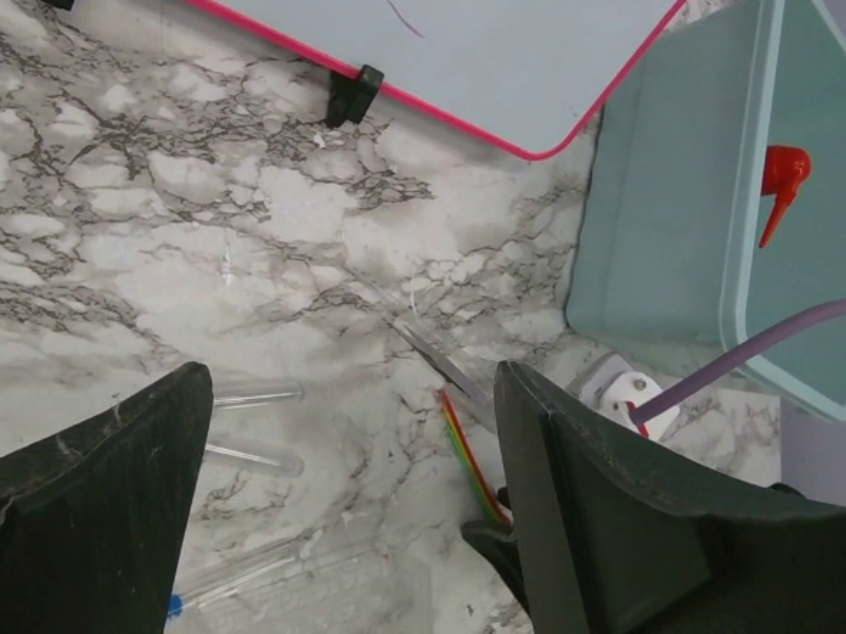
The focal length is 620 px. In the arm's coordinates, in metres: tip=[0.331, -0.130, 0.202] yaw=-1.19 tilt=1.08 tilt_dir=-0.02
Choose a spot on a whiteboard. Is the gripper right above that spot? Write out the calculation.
Whiteboard: pixel (504, 30)
Spot straight below the gripper: (134, 361)
Offset right in the picture ~ 0.172 m
Offset up in the picture ~ 0.184 m
Picture right, in the arm's axes = (cos(yaw), sin(yaw)) = (cos(-1.19), sin(-1.19)) = (0.372, -0.928)
Picture up, in the arm's axes = (-sin(yaw), cos(yaw)) = (0.928, 0.372)
Move = offset right * picture right + offset up * picture up = 0.172 * (0.372, -0.928) + 0.184 * (0.928, 0.372) = (0.235, -0.091) m
New position = tip + move = (0.331, -0.130) + (0.235, -0.091) = (0.566, -0.221) m
Length of the move = sqrt(0.235**2 + (-0.091)**2) = 0.252 m
Lined up (within 0.02 m)? 0.252 >= 0.02, so no
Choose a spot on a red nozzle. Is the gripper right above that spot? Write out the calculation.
Red nozzle: pixel (787, 161)
Spot straight below the gripper: (134, 361)
Offset right in the picture ~ 0.373 m
Offset up in the picture ~ 0.130 m
Picture right, in the arm's axes = (cos(yaw), sin(yaw)) = (cos(-1.19), sin(-1.19)) = (0.372, -0.928)
Picture up, in the arm's axes = (-sin(yaw), cos(yaw)) = (0.928, 0.372)
Move = offset right * picture right + offset up * picture up = 0.373 * (0.372, -0.928) + 0.130 * (0.928, 0.372) = (0.259, -0.298) m
New position = tip + move = (0.331, -0.130) + (0.259, -0.298) = (0.590, -0.428) m
Length of the move = sqrt(0.259**2 + (-0.298)**2) = 0.395 m
Lined up (within 0.02 m)? 0.395 >= 0.02, so no
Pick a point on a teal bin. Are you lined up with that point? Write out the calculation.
Teal bin: pixel (744, 82)
Spot straight below the gripper: (134, 361)
Offset right in the picture ~ 0.344 m
Offset up in the picture ~ 0.181 m
Picture right, in the arm's axes = (cos(yaw), sin(yaw)) = (cos(-1.19), sin(-1.19)) = (0.372, -0.928)
Picture up, in the arm's axes = (-sin(yaw), cos(yaw)) = (0.928, 0.372)
Move = offset right * picture right + offset up * picture up = 0.344 * (0.372, -0.928) + 0.181 * (0.928, 0.372) = (0.296, -0.252) m
New position = tip + move = (0.331, -0.130) + (0.296, -0.252) = (0.627, -0.382) m
Length of the move = sqrt(0.296**2 + (-0.252)**2) = 0.389 m
Lined up (within 0.02 m)? 0.389 >= 0.02, so no
